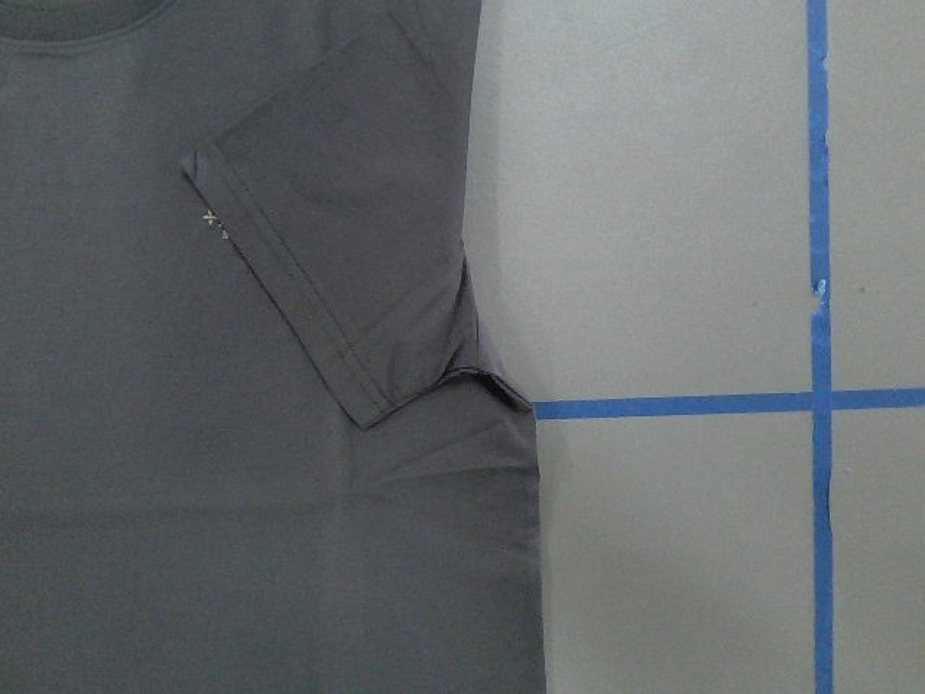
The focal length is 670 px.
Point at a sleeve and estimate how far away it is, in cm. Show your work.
Location: (336, 184)
Opposite edges: (325, 54), (373, 424)
Size in pixels = √((373 − 325)² + (424 − 54)²) = 373 px
Real size ≈ 19.8 cm
Distance = focal length × real size ÷ size in pixels = 670 × 19.8 ÷ 373 = 35.6 cm
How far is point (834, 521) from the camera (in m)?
0.352
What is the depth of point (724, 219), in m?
0.349
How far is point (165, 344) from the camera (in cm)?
36.3
